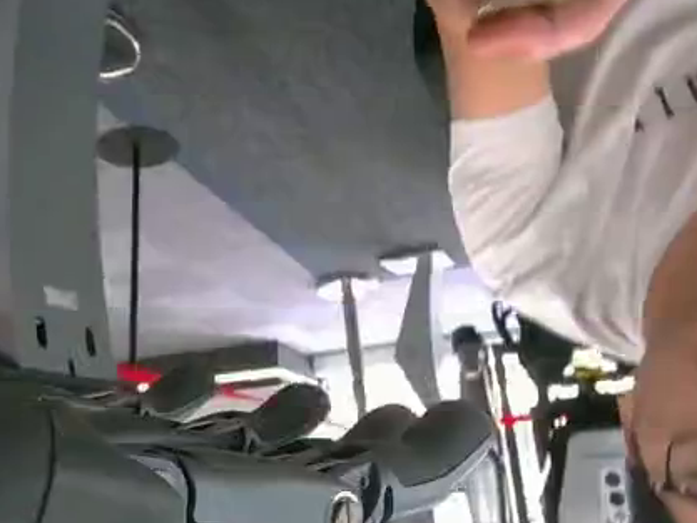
Would you say the surface at column 119, row 34 lies more than 80 centimeters from where the camera is? yes
In this picture, how far from the camera is the surface at column 97, row 343 in centimetres? around 117 centimeters
Between the surface at column 4, row 22 and the surface at column 119, row 34, how far is it in centimetres? around 66 centimeters
How far does the camera sit from the surface at column 269, row 129 in centimetres? around 242 centimeters
how far away is the surface at column 136, row 22 from the camera in this shot
[centimetres] around 180 centimeters
